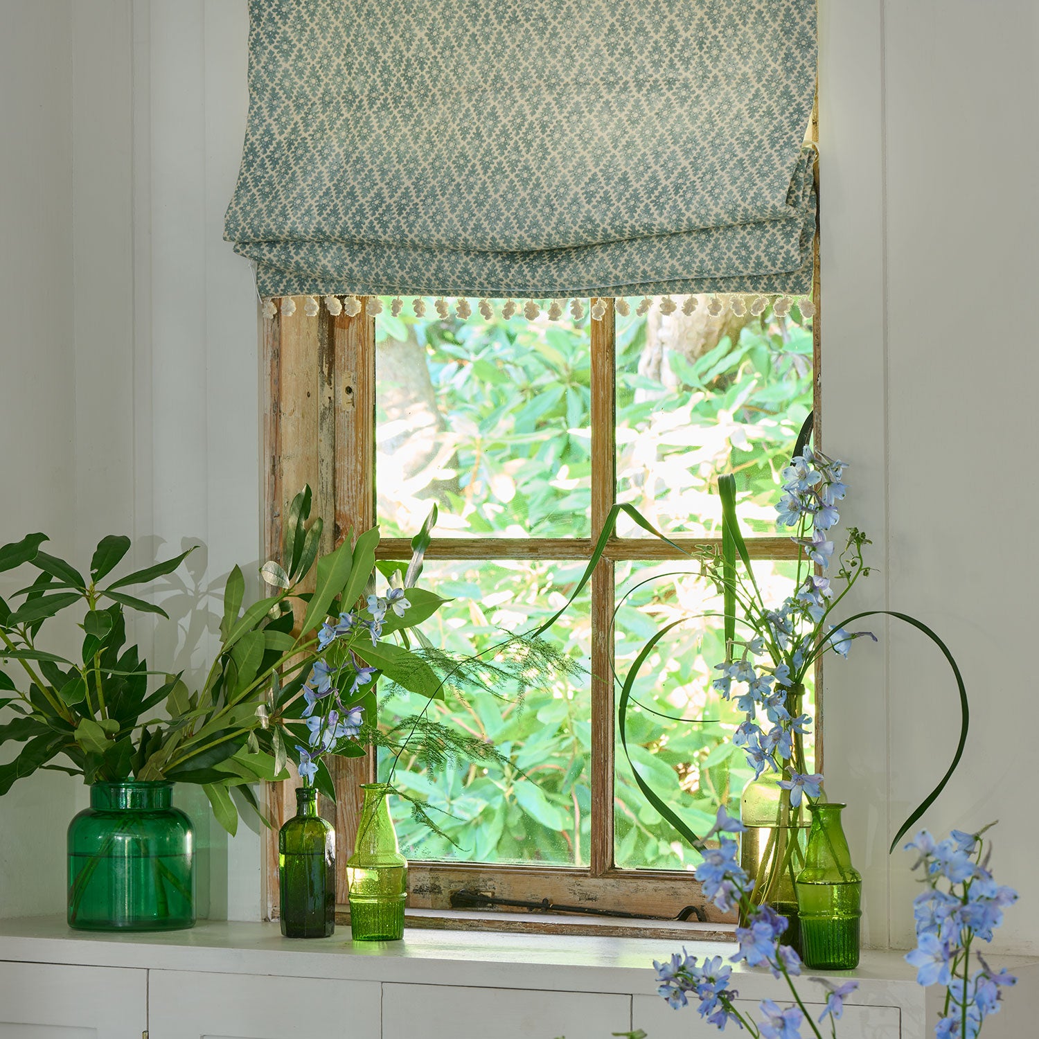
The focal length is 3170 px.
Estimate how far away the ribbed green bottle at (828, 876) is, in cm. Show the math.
Opposite edges: (828, 803), (828, 969)
Physical size: about 20.3 cm
Size in pixels = 969 - 803 = 166 px
Depth = focal length * physical size / size in pixels = 3170 * 20.3 / 166 = 387.7 cm
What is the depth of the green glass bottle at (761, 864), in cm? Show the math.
Opposite edges: (763, 774), (801, 952)
Physical size: about 22.6 cm
Size in pixels = sqrt((801 - 763)^2 + (952 - 774)^2) = 182 px
Depth = focal length * physical size / size in pixels = 3170 * 22.6 / 182 = 393.6 cm
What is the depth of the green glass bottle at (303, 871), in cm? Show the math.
Opposite edges: (308, 786), (307, 937)
Physical size: about 19.4 cm
Size in pixels = sqrt((308 - 307)^2 + (937 - 786)^2) = 151 px
Depth = focal length * physical size / size in pixels = 3170 * 19.4 / 151 = 407.3 cm
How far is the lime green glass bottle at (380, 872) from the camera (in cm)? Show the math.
Opposite edges: (376, 783), (376, 941)
Physical size: about 20.2 cm
Size in pixels = 941 - 783 = 158 px
Depth = focal length * physical size / size in pixels = 3170 * 20.2 / 158 = 405.3 cm
